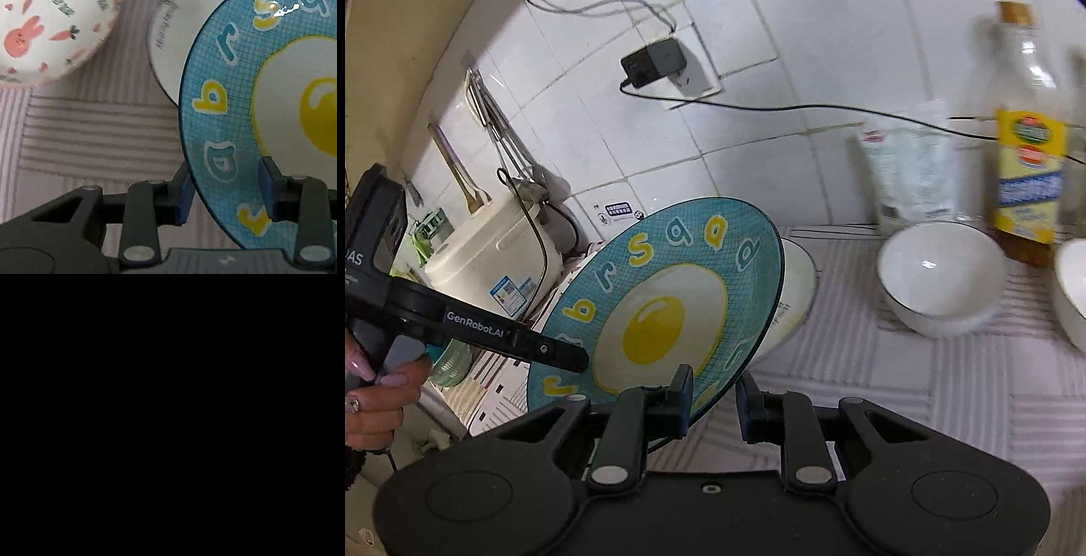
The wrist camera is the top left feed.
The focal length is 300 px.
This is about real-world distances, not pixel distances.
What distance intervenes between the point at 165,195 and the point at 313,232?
54 mm

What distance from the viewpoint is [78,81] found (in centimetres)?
32.9

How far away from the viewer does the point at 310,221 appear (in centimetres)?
7.4

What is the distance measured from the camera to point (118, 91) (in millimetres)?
331

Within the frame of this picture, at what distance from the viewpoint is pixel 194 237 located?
11.08 inches

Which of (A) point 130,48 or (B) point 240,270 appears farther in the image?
(A) point 130,48

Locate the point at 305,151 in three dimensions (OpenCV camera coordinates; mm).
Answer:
(89, 10, 183)

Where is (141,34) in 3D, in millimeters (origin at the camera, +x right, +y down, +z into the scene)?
(-36, -124, 357)

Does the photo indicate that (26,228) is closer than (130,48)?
Yes

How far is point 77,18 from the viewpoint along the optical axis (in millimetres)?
337

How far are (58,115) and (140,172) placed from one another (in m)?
0.111

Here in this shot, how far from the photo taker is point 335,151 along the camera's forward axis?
0.594ft

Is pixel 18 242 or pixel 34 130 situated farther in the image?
pixel 34 130

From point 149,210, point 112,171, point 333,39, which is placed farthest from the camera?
point 112,171

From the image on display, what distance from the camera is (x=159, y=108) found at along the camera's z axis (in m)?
0.328

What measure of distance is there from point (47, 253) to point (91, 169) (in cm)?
24.2

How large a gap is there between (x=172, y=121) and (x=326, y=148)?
175 mm

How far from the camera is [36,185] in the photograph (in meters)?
0.292

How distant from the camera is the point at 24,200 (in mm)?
285

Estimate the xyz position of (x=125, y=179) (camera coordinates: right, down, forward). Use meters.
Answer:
(-0.044, 0.043, 0.299)

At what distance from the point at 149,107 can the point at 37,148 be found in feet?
0.438

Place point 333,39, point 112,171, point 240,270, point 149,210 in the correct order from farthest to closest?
point 112,171
point 333,39
point 149,210
point 240,270

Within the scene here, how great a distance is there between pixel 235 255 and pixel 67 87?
304mm
